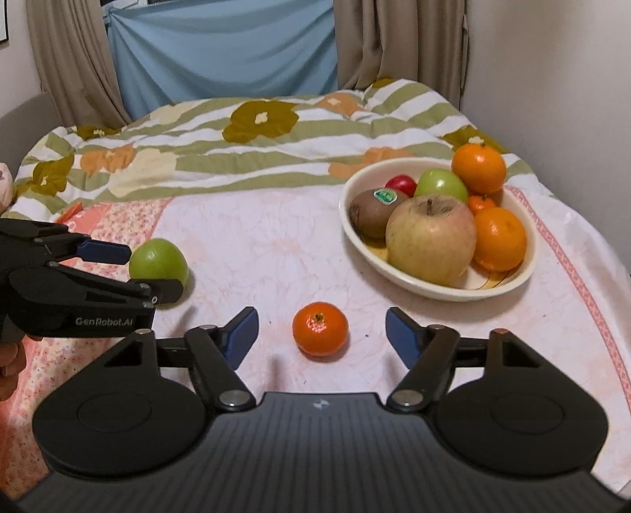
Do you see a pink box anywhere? no
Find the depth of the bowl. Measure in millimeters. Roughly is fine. 190 millimetres
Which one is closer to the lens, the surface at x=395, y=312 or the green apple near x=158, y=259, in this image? the surface at x=395, y=312
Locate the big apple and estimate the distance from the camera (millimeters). x=430, y=241, 188 millimetres
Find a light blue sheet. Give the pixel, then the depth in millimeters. x=221, y=51, 1157 millimetres
